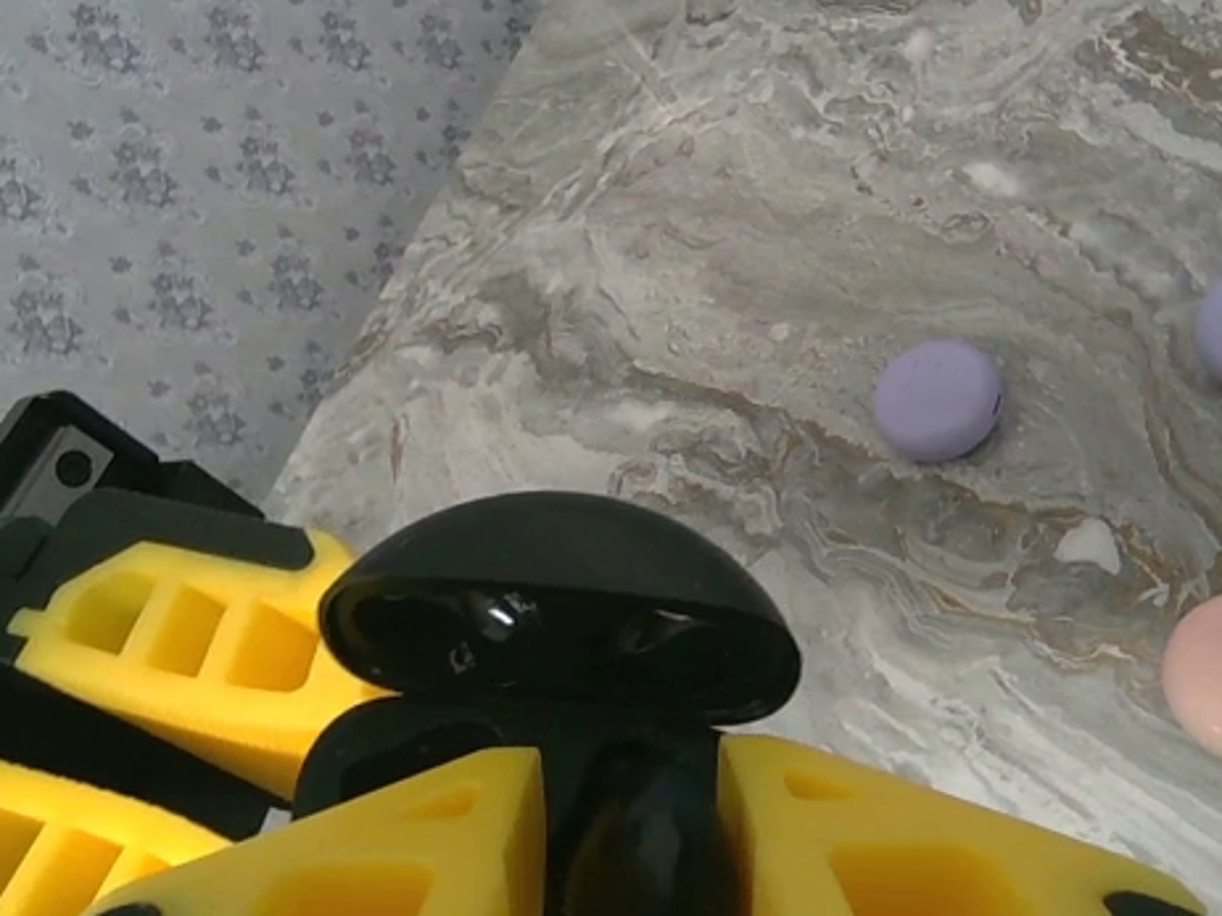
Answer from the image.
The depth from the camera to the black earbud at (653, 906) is 3 inches.
